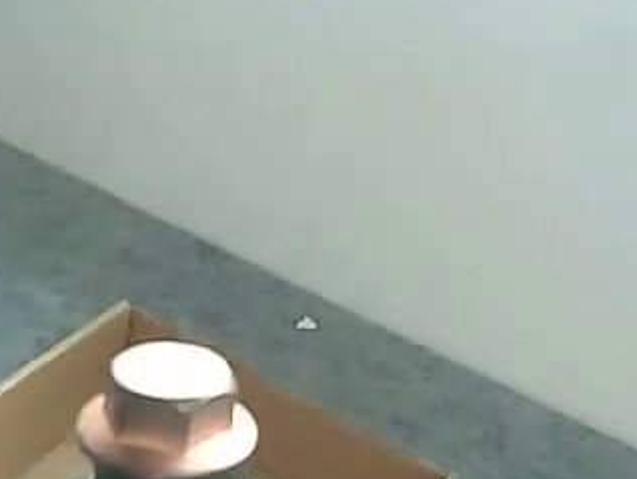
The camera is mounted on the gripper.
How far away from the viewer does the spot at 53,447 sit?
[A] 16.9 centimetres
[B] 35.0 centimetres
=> B
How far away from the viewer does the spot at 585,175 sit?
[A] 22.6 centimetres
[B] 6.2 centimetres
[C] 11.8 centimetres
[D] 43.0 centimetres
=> D
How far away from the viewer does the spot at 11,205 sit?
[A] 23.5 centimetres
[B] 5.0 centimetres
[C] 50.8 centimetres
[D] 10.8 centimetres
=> C
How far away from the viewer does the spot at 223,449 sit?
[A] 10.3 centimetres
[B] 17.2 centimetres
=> A
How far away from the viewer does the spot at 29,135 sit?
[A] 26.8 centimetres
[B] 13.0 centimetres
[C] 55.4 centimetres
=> C
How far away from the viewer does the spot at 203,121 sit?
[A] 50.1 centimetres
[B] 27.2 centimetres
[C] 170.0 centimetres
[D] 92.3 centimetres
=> A
